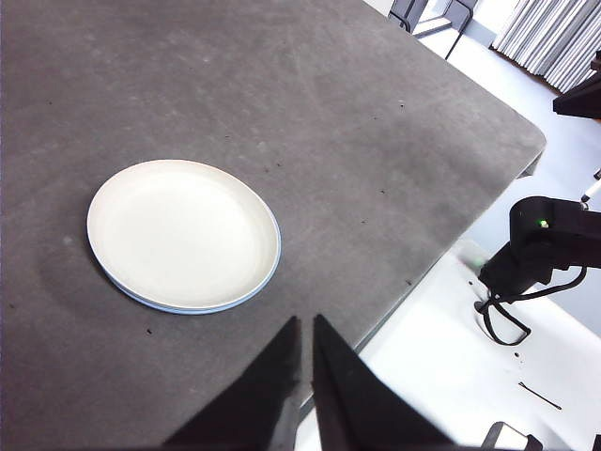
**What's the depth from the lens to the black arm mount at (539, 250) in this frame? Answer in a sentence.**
I'd estimate 50.3 centimetres.

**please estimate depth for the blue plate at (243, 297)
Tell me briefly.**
Looks like 45.7 centimetres.

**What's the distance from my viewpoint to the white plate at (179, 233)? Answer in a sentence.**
It's roughly 48.8 centimetres from the lens.

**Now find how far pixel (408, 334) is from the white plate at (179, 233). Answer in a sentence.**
I'd say 29.2 centimetres.

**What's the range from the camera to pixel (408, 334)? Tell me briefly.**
50.6 centimetres from the camera.

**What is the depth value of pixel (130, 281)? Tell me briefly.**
43.7 centimetres, roughly.

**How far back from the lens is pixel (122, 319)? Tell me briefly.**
41.6 centimetres from the camera.

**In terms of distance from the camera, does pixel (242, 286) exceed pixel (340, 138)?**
Nope

